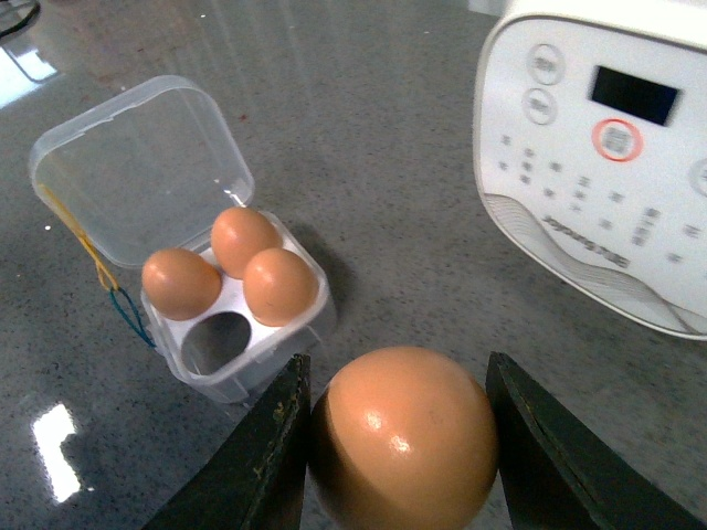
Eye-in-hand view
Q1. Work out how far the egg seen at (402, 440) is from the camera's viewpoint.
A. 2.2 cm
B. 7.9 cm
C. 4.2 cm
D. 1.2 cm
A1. B.

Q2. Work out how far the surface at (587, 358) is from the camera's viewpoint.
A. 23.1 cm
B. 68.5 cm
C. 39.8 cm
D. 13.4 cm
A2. A.

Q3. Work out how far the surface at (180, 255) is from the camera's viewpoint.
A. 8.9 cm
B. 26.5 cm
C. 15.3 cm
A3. B.

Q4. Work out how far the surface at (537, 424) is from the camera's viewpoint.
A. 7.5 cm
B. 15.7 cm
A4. A.

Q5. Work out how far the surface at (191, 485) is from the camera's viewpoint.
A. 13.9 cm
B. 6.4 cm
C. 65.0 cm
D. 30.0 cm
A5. B.

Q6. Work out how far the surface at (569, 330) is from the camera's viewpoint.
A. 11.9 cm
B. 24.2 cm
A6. B.

